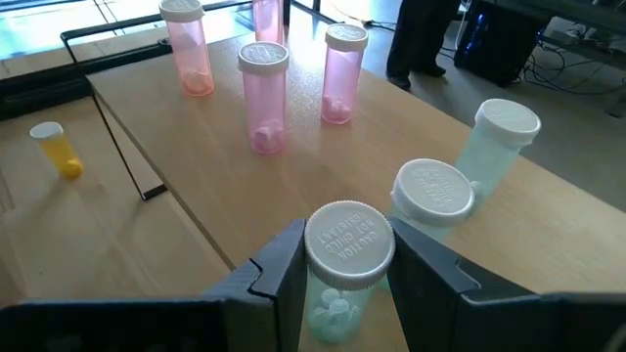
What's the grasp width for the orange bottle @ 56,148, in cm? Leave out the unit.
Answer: 2.8
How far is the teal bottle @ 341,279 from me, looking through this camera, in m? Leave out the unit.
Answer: 0.082
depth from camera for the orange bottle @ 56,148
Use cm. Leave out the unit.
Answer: 33.5
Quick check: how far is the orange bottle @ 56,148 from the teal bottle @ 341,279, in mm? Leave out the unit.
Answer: 387
